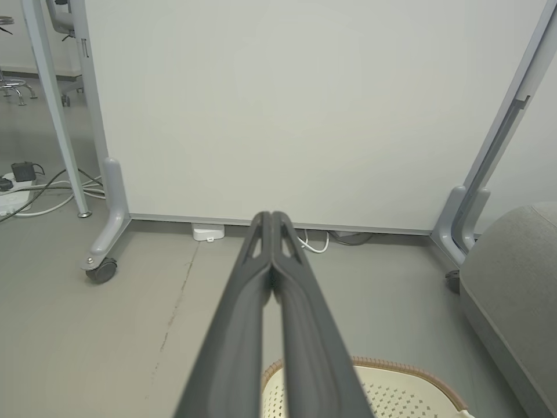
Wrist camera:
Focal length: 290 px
Assess if the surface at (21, 241) is at a larger distance from the camera than the surface at (440, 73). -> yes
Distance from camera: which is greater, the surface at (498, 278) or the power strip @ (8, 200)? -> the power strip @ (8, 200)
Verify: the surface at (332, 230) has smaller depth from the camera than the surface at (550, 226). -> no
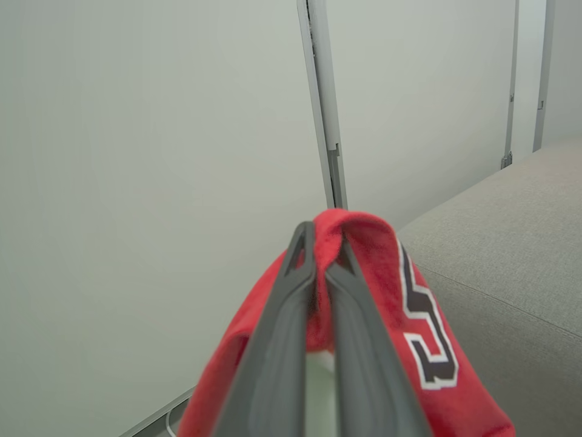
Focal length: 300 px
Assess if the surface at (108, 244) is at a larger distance from the camera than the draped jersey @ (424, 340). -> yes
Distance from camera: which is greater, the surface at (520, 51) or the surface at (140, 355)? -> the surface at (520, 51)
Verify: the surface at (526, 15) has smaller depth from the camera than the surface at (150, 82). -> no
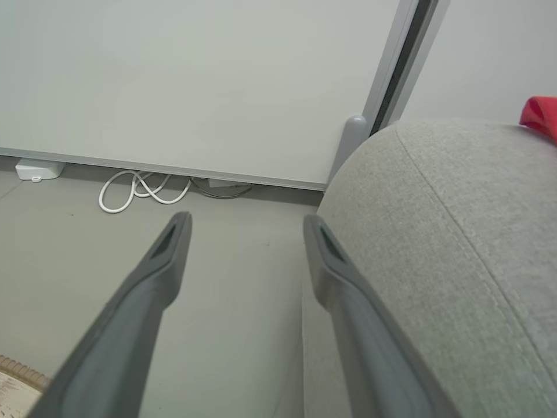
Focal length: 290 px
Assess if the grey seat @ (460, 231) is at a larger distance from the camera than the surface at (342, 26). -> no
Distance from camera: which is greater, the surface at (458, 65) or the surface at (461, 329)? -> the surface at (458, 65)
Verify: the surface at (235, 72) has smaller depth from the camera than the surface at (176, 371). -> no
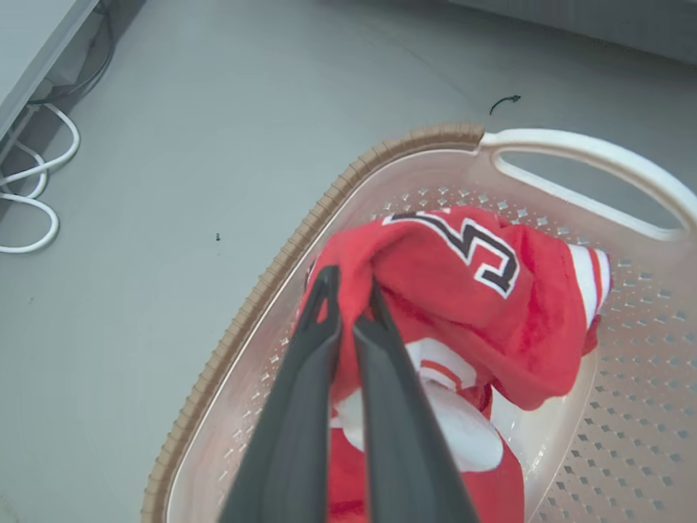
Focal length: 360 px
Assess if the grey floor @ (182, 145) is at a larger distance from the camera than the surface at (258, 367). -> yes
Distance from camera: which is greater, the surface at (114, 140) or the basket @ (297, 240)? -> the surface at (114, 140)
Verify: the surface at (77, 338) has smaller depth from the camera than the white handle @ (603, 164). -> no
